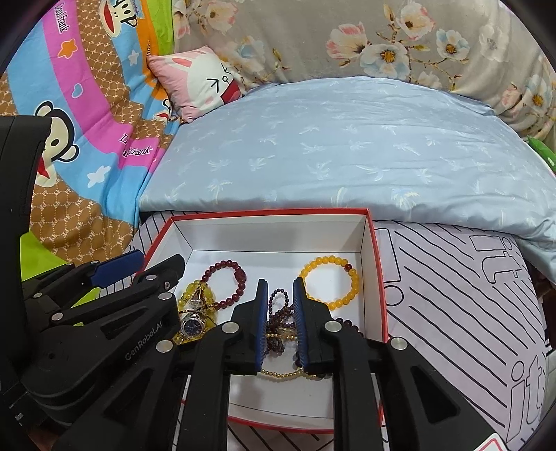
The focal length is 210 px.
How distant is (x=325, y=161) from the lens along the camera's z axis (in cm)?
32.0

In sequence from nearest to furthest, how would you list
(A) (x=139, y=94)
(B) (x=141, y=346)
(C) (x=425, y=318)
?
(B) (x=141, y=346) < (C) (x=425, y=318) < (A) (x=139, y=94)

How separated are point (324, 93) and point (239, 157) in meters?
0.50

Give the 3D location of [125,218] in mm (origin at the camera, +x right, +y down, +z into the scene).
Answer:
(-298, -29, 341)

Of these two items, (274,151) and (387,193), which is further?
(274,151)

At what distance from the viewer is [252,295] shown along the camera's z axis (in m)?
0.22

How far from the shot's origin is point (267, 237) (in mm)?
242

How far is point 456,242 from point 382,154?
0.610 feet

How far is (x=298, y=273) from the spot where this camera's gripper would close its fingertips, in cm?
10.5

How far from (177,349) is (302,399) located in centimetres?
13.8

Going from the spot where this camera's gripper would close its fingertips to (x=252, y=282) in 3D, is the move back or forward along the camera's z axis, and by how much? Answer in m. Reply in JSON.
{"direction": "forward", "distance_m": 0.105}

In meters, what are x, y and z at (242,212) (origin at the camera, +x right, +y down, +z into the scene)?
(-0.038, -0.022, 0.223)

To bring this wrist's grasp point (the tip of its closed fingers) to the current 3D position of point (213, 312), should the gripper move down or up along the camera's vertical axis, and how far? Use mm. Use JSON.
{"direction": "down", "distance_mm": 46}

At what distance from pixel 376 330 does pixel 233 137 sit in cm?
46.7

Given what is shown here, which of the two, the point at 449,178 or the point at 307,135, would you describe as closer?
the point at 449,178

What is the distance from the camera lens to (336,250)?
0.782 ft

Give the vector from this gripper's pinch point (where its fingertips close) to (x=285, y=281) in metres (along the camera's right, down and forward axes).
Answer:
(0.006, 0.015, 0.100)

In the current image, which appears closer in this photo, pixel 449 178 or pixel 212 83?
pixel 449 178

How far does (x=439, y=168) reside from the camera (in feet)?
0.89

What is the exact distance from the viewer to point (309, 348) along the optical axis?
0.07 meters

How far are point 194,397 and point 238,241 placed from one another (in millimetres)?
217

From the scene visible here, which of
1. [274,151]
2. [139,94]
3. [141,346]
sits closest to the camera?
[141,346]

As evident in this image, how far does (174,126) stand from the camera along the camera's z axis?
60.4cm

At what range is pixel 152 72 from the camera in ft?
1.79

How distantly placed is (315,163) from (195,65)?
2.386 feet

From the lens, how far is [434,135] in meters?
0.35

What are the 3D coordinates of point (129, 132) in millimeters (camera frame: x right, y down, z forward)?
(-407, -275, 432)
